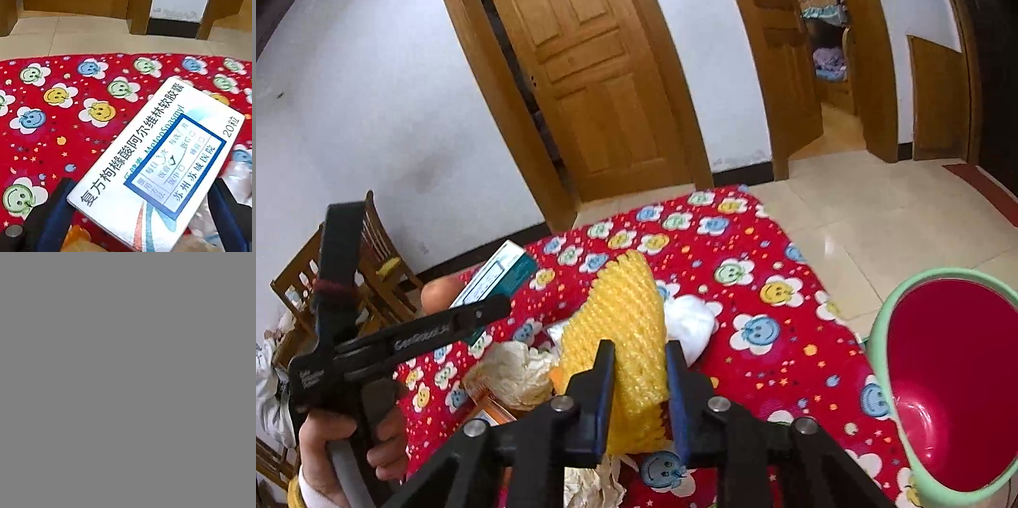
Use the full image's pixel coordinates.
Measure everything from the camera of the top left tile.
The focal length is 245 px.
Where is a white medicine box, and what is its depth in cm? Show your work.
Pixel: (160, 162)
Endpoints: (118, 135), (206, 194)
Span in the image = sqrt((206 - 118)^2 + (194 - 135)^2) = 106 px
Real span: about 5.0 cm
Depth = focal length * real span / span in the image = 245 * 5.0 / 106 = 11.6 cm
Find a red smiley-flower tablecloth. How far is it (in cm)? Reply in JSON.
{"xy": [37, 142], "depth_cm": 21.4}
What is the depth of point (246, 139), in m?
0.26
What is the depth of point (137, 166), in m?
0.11
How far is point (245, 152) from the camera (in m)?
0.25
